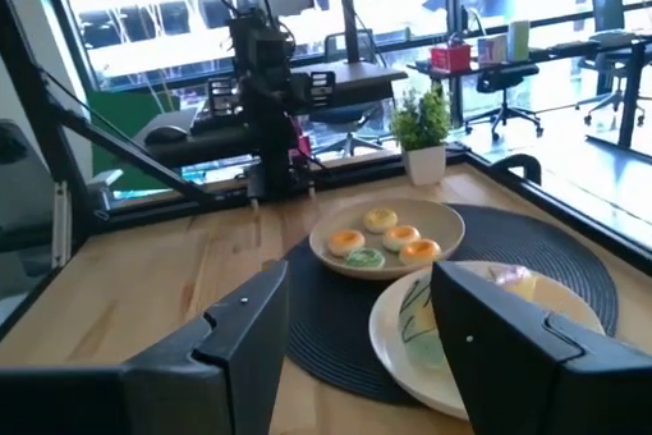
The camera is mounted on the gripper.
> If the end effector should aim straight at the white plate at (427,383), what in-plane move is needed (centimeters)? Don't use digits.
Right: seven centimetres and down: nineteen centimetres
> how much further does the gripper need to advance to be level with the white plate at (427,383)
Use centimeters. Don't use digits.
Sixteen centimetres
